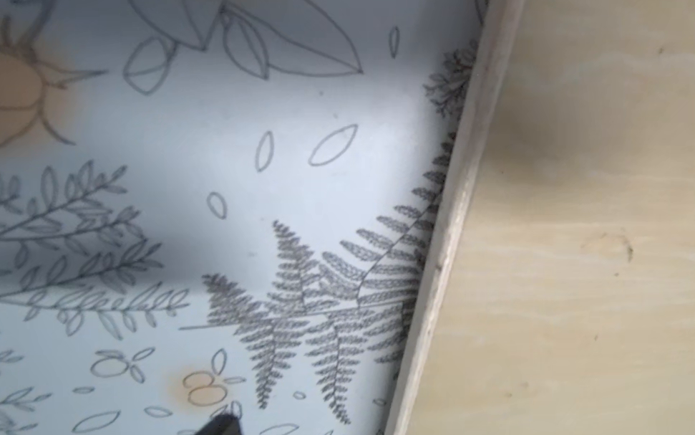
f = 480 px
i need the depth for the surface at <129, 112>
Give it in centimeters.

9.8 centimeters

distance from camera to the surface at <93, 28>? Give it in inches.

3.5 inches

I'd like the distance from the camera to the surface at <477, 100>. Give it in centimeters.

9.3 centimeters

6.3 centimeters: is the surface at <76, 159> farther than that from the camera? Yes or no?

yes

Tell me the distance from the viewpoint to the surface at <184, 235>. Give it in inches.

4.5 inches

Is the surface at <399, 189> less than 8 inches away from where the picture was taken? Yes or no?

yes

